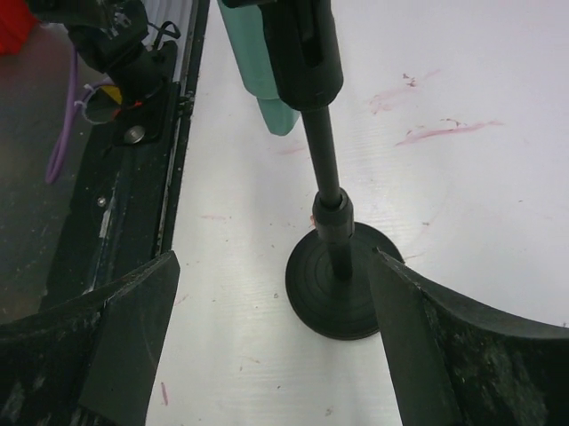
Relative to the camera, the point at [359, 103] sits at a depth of 419 mm.
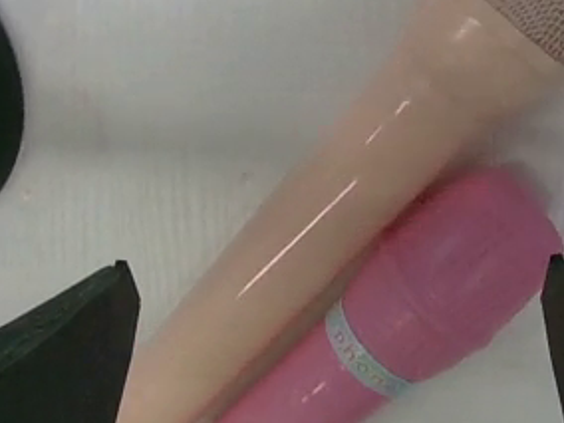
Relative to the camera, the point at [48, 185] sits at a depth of 289 mm.
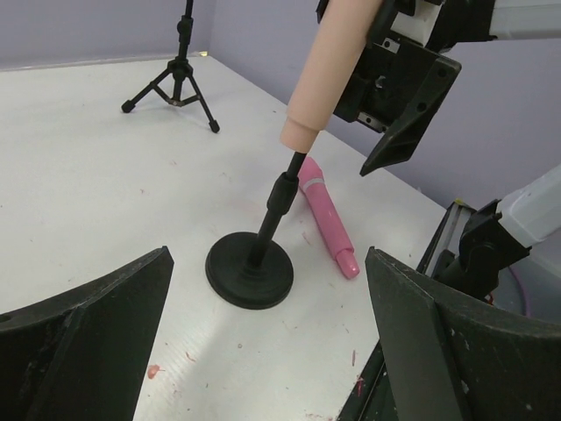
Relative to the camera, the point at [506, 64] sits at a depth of 612 mm.
